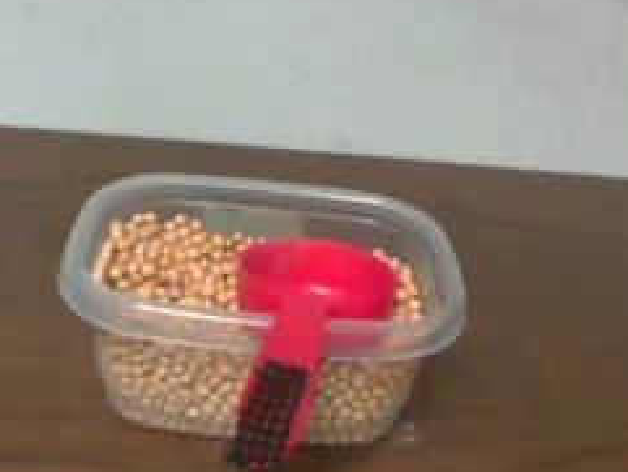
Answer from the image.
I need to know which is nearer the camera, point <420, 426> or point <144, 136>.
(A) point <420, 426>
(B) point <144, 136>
(A)
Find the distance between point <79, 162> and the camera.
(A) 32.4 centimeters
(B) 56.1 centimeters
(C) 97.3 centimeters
(B)
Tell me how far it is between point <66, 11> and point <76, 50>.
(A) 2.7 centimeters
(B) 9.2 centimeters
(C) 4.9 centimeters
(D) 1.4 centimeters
(A)
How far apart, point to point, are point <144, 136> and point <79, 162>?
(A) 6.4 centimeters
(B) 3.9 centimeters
(A)
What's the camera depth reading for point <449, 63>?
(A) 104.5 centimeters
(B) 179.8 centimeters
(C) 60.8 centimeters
(C)
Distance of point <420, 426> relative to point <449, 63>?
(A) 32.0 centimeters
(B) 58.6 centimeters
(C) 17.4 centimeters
(A)
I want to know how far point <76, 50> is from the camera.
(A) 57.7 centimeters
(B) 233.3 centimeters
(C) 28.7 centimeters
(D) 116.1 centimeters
(A)
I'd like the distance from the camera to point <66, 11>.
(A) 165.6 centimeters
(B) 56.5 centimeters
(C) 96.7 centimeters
(B)
